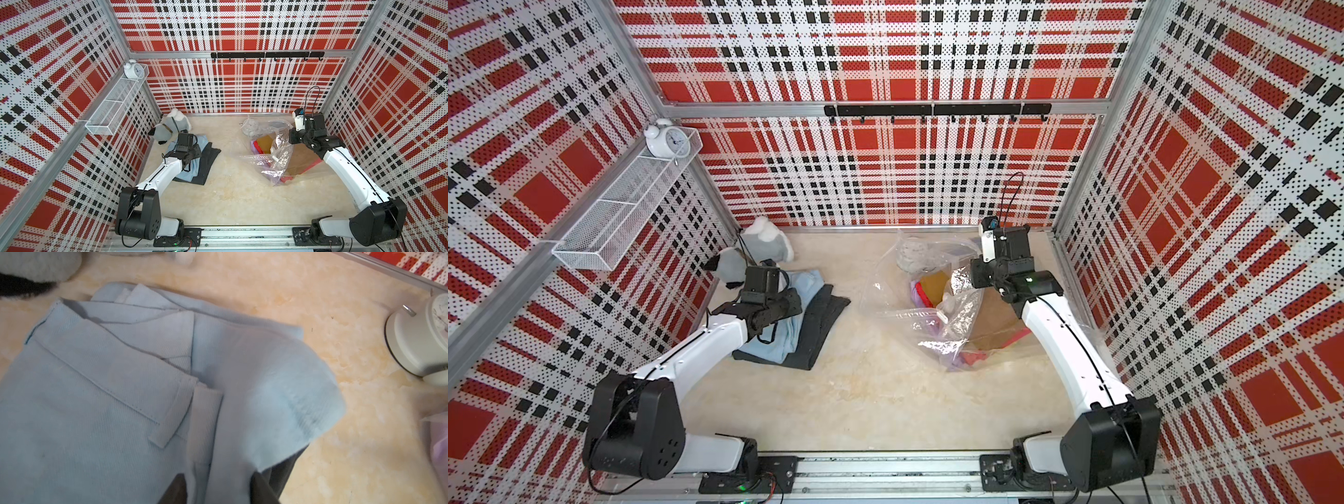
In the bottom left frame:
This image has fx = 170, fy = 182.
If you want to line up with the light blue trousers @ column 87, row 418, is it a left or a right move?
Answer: My answer: left.
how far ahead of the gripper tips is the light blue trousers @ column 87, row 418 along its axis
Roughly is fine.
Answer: Roughly 6 cm.
